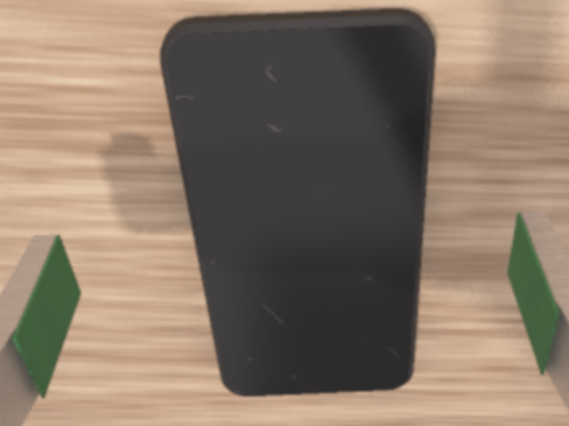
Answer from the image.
Estimate the distance from the camera to the phone at column 305, row 190. 8.1 inches
Measure the straight-line distance from the spot at pixel column 313, row 94 to the phone at column 305, row 190. 1.3 inches
Depth estimate for the spot at pixel column 506, row 289, please. 9.5 inches
which is nearer, the spot at pixel column 357, row 328 or the spot at pixel column 491, row 83 the spot at pixel column 491, row 83
Estimate how far from the lens the spot at pixel column 561, row 404 is. 11.0 inches
